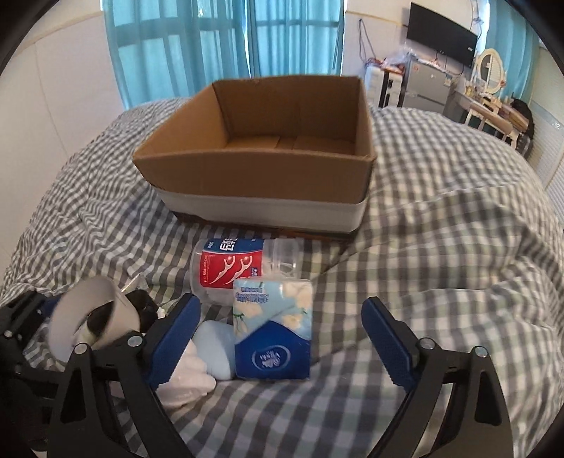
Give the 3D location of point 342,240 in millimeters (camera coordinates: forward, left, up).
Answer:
(212, -61, -4)

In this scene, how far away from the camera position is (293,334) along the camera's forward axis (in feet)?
0.45

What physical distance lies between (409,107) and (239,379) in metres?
2.03

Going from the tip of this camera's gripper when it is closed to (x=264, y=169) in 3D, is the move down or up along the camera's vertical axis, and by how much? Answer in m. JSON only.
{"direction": "up", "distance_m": 0.084}

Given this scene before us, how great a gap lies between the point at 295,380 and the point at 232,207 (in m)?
0.16

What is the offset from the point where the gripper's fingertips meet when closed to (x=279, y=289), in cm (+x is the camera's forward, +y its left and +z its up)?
(1.3, 0.3, 0.1)

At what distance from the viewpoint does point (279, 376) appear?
0.13 meters

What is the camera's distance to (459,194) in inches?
6.41

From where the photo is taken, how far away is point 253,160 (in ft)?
0.48

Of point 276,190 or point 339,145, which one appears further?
point 339,145

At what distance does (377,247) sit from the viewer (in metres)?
0.19

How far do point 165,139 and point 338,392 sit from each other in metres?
0.29

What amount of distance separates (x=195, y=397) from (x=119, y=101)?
1.04 metres

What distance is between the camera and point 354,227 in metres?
0.19

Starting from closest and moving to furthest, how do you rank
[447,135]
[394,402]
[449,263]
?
[394,402] < [449,263] < [447,135]

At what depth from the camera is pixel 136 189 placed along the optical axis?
27.9 cm

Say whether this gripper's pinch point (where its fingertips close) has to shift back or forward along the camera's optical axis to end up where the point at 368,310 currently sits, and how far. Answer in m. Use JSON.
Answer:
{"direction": "back", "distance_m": 0.035}

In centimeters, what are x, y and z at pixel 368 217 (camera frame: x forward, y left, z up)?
(20.9, -8.8, 1.9)

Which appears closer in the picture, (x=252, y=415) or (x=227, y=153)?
(x=252, y=415)

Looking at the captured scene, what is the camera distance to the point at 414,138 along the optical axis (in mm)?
258

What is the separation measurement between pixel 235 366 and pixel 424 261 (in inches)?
6.76

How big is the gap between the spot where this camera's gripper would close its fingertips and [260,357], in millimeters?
50

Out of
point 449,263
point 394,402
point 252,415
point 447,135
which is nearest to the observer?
point 394,402

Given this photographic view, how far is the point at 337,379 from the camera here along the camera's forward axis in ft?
0.38

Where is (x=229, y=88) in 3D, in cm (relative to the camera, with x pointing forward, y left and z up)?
(26.4, 7.8, 22.1)

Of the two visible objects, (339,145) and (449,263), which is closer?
(449,263)

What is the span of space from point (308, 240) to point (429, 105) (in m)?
1.95
